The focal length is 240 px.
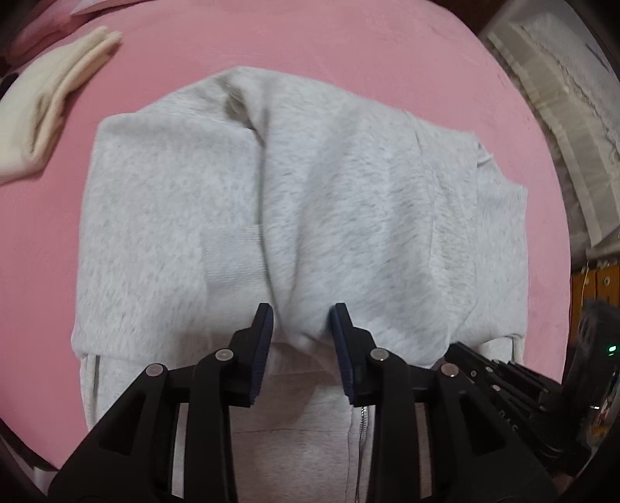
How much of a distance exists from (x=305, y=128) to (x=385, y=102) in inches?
8.05

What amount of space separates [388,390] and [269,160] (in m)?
0.15

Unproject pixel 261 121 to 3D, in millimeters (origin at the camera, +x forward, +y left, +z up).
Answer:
(160, 35, 98)

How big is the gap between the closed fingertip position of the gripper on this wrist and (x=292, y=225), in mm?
54

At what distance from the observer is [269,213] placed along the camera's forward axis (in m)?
0.15

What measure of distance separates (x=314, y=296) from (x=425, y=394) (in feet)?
0.26

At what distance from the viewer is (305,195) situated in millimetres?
149

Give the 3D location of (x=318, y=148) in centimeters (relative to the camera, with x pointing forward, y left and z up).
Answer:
(15.5, -0.8, 7.1)

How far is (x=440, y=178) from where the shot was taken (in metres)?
0.18

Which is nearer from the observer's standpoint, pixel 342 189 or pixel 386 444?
pixel 386 444

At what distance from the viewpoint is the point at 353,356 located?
0.09 meters

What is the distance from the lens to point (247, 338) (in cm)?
9.4

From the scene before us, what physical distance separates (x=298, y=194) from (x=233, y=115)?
10.4 centimetres

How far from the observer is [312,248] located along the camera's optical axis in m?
0.14

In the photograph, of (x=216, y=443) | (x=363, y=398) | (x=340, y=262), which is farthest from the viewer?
(x=340, y=262)

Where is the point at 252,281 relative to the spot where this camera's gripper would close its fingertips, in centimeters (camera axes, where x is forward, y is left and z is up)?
(2.6, 3.7, 1.5)

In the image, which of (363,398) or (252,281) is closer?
(363,398)

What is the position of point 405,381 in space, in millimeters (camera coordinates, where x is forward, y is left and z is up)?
(66, -32, -43)

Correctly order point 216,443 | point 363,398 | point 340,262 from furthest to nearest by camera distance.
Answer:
point 340,262 > point 363,398 > point 216,443

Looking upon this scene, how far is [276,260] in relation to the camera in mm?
145

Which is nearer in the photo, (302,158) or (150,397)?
(150,397)

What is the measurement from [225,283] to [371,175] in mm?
122

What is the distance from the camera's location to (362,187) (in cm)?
14.5

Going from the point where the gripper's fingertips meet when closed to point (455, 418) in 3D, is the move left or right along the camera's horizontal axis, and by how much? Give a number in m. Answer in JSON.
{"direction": "right", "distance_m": 0.045}

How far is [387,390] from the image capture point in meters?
0.06

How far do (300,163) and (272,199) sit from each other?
3.1 cm
